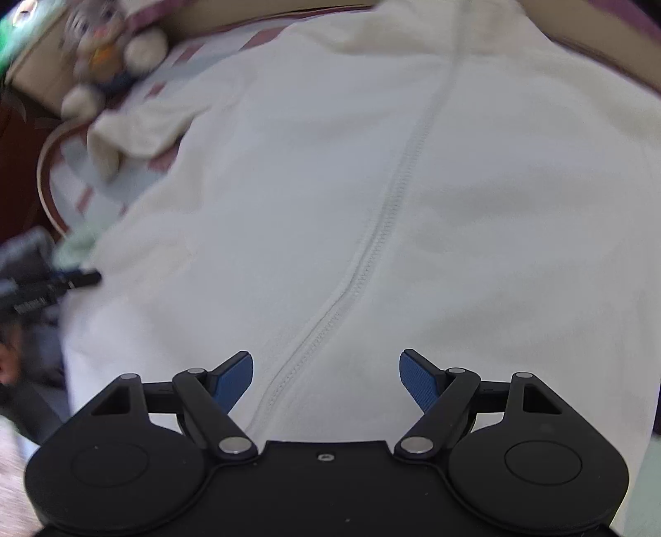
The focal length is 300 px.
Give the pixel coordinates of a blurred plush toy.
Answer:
[112, 54]

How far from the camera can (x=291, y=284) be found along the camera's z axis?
0.726 feet

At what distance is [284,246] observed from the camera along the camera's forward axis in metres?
0.233

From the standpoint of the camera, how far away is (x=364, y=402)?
18.1cm

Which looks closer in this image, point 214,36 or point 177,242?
point 177,242

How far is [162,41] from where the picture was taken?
0.515 meters

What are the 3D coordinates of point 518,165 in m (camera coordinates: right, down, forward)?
(0.136, -0.084, 0.187)

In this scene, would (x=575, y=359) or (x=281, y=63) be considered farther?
(x=281, y=63)

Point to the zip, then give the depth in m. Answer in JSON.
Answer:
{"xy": [372, 248], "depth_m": 0.209}

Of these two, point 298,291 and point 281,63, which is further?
point 281,63

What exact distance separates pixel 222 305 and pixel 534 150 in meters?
0.271

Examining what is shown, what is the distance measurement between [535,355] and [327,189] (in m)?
0.191

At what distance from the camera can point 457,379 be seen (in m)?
0.085

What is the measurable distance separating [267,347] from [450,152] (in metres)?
0.197

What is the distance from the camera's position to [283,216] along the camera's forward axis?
242mm

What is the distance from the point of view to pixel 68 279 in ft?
0.797

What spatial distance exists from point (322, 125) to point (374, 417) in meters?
0.242

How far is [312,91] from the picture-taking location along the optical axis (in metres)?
0.282

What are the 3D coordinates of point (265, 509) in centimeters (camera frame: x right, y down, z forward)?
(-1.1, 3.7, 3.9)
